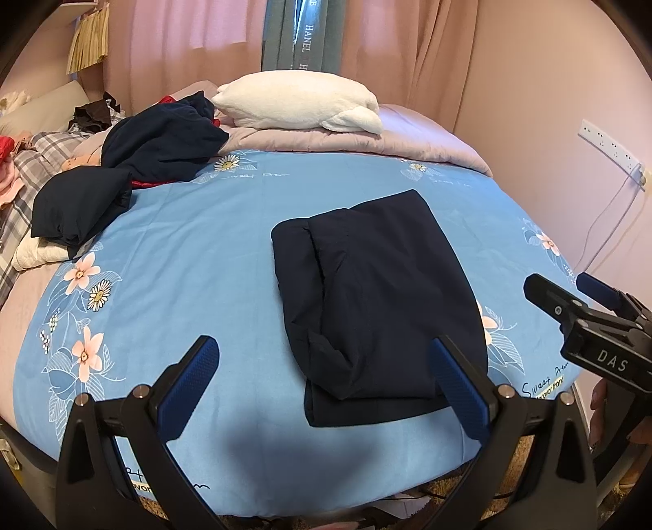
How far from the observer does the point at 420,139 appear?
785 millimetres

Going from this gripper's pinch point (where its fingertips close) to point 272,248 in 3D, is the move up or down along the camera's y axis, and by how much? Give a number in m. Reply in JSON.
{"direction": "up", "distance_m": 0.065}

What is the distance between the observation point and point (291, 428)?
221 mm

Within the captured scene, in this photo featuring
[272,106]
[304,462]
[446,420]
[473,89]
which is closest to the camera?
[304,462]

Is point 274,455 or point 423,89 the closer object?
point 274,455

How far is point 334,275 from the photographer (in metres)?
0.26

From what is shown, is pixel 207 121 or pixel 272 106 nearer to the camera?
pixel 207 121

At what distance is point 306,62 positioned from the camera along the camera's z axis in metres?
1.03

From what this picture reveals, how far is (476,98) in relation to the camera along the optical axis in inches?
43.59

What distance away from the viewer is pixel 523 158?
91.0 centimetres

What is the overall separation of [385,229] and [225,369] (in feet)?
0.90

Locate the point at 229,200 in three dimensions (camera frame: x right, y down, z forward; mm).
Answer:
(-210, -144, 500)

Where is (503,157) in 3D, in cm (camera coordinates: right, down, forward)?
(98.8, -61.7, 104.9)

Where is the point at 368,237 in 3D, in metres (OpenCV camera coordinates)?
(0.054, -0.038, 0.316)

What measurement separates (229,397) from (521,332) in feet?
1.48

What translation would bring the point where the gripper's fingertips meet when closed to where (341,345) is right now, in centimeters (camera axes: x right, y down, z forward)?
(1.3, 3.3, 8.1)

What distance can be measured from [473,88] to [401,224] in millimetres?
1562

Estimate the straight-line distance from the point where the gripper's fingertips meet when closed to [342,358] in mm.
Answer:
87

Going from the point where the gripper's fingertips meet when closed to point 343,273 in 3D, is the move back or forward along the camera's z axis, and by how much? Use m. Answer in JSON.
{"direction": "forward", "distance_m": 0.128}

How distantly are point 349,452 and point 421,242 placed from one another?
0.28 m

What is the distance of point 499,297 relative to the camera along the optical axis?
1.230 ft

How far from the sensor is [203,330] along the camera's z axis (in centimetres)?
28.9

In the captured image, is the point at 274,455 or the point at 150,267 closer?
the point at 274,455

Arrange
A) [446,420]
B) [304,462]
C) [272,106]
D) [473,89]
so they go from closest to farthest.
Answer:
[304,462] < [446,420] < [272,106] < [473,89]

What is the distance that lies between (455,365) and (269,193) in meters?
0.52

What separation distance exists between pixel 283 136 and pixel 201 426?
73.9cm

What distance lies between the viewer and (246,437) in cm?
20.7
